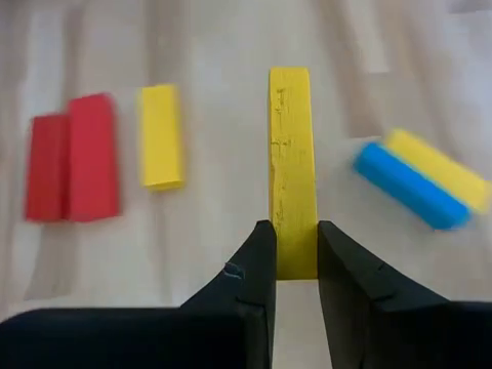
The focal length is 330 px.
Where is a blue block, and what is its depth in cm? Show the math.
Position in the image: (440, 209)
Endpoints: (359, 153), (461, 225)
Size in the image = √((461 − 359)² + (225 − 153)²) = 125 px
Physical size ≈ 7.7 cm
Distance = focal length × physical size ÷ size in the image = 330 × 7.7 ÷ 125 = 20.3 cm
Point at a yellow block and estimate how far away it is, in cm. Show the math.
Position in the image: (292, 186)
Endpoints: (270, 173), (314, 173)
Size in the image = 314 − 270 = 44 px
Physical size ≈ 1.5 cm
Distance = focal length × physical size ÷ size in the image = 330 × 1.5 ÷ 44 = 11.2 cm
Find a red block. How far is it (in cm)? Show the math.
Position in the image: (93, 165)
Endpoints: (70, 157), (115, 157)
Size in the image = 115 − 70 = 45 px
Physical size ≈ 2.9 cm
Distance = focal length × physical size ÷ size in the image = 330 × 2.9 ÷ 45 = 21.3 cm
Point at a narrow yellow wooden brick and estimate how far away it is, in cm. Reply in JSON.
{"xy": [467, 188], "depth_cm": 21.5}
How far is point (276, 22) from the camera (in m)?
0.281
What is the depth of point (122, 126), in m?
0.249
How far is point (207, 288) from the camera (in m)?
0.064
